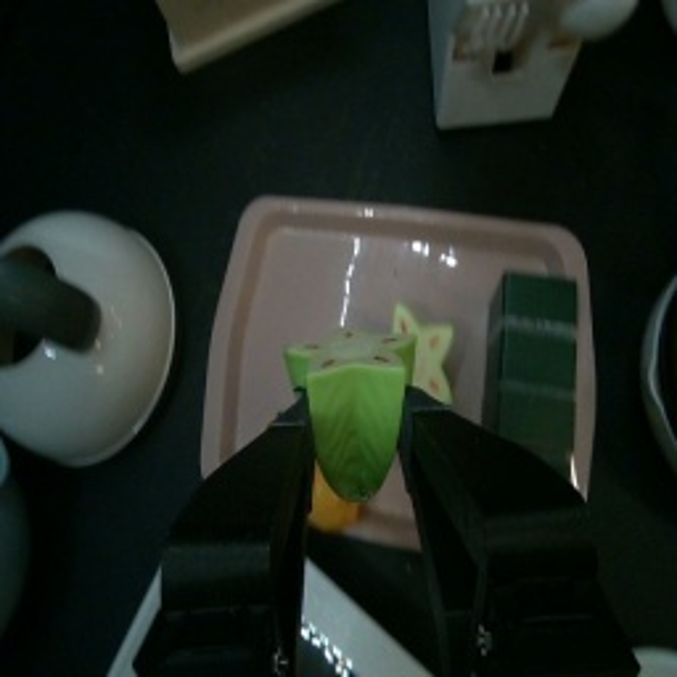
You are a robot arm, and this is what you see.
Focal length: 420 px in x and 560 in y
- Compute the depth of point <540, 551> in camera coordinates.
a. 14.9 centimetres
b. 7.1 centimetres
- b
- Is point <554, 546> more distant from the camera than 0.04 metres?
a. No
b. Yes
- b
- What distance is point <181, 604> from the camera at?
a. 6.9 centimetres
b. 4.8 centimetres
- a
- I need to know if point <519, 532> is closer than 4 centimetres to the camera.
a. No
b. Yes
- a
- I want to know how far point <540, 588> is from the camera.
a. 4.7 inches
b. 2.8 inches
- b
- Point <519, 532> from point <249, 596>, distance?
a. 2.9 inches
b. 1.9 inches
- b
